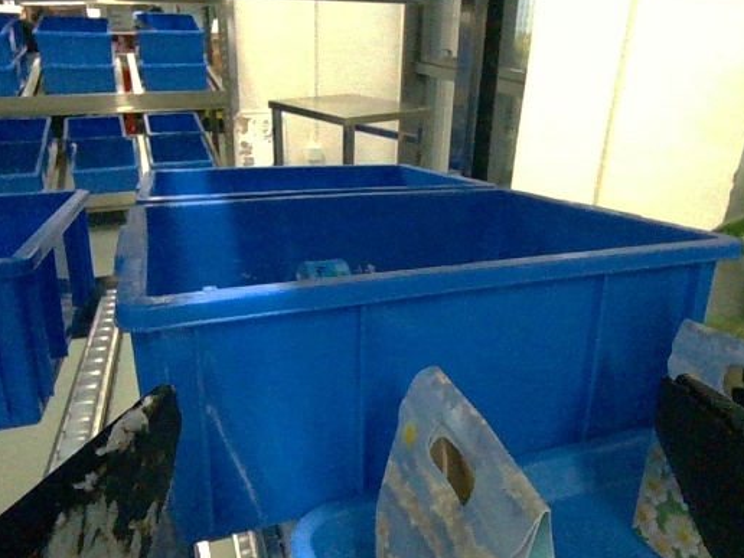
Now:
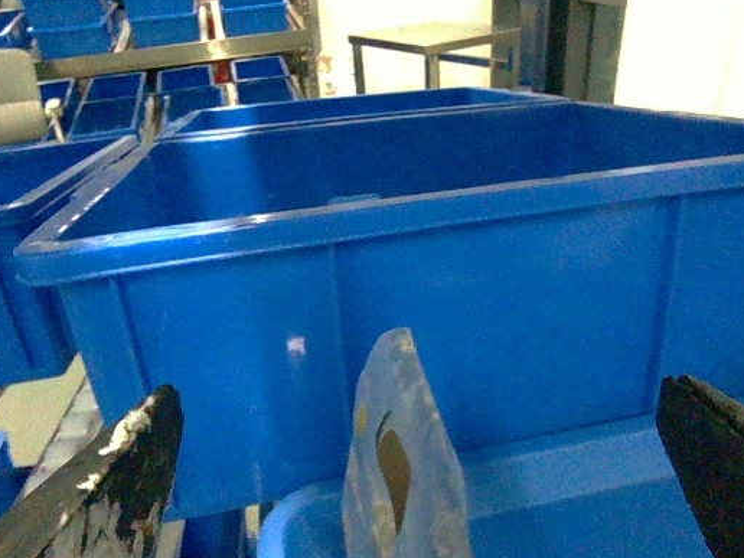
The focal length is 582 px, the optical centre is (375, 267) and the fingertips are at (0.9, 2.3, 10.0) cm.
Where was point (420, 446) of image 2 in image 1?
[476, 442]
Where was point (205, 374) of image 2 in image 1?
[254, 410]
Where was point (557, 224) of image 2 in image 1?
[520, 293]
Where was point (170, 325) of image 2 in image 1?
[232, 369]
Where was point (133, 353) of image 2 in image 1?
[203, 393]
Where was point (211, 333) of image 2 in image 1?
[263, 376]
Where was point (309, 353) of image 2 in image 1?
[335, 394]
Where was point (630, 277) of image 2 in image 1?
[568, 334]
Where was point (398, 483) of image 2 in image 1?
[456, 472]
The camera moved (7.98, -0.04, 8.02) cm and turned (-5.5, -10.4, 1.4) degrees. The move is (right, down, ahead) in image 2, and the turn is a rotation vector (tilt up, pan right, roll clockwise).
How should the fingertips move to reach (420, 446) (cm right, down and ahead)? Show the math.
In image 1: (476, 442)
Lens distortion: small
Corrected for the turn = (476, 442) rotated by (5.5, 10.4, -1.4) degrees = (590, 386)
Parallax in x = 590 − 420 = 170 px
Pixels from centre = 590 − 375 = 215 px
Depth = (focal length × move right − pixels from centre × move ahead) ÷ parallax = (582 × 7.98 − 215 × 8.02) ÷ 170 = (4644.36 − 1724.3) ÷ 170 = 2920.06 ÷ 170 = 17.2 cm
Right of the camera = (x − centre x) × depth ÷ focal length = (420 − 375) × 17.2 ÷ 582 = 1.3 cm
Down from the camera = (y − centre y) × depth ÷ focal length = (446 − 267) × 17.2 ÷ 582 = 5.3 cm
Offset = (right, down, depth) − fingertips = (1.3, 5.3, 17.2) − (0.9, 2.3, 10.0) = (0.4, 3.0, 7.2) cm
Between the fingers? no
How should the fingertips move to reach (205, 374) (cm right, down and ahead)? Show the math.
In image 1: (254, 410)
Lens distortion: small
Corrected for the turn = (254, 410) rotated by (5.5, 10.4, -1.4) degrees = (365, 351)
Parallax in x = 365 − 205 = 160 px
Pixels from centre = 365 − 375 = -10 px
Depth = (focal length × move right − pixels from centre × move ahead) ÷ parallax = (582 × 7.98 − (-10) × 8.02) ÷ 160 = (4644.36 − (-80.2)) ÷ 160 = 4724.56 ÷ 160 = 29.5 cm
Right of the camera = (x − centre x) × depth ÷ focal length = (205 − 375) × 29.5 ÷ 582 = -8.6 cm
Down from the camera = (y − centre y) × depth ÷ focal length = (374 − 267) × 29.5 ÷ 582 = 5.4 cm
Offset = (right, down, depth) − fingertips = (-8.6, 5.4, 29.5) − (0.9, 2.3, 10.0) = (-9.5, 3.1, 19.5) cm
Between the fingers? no
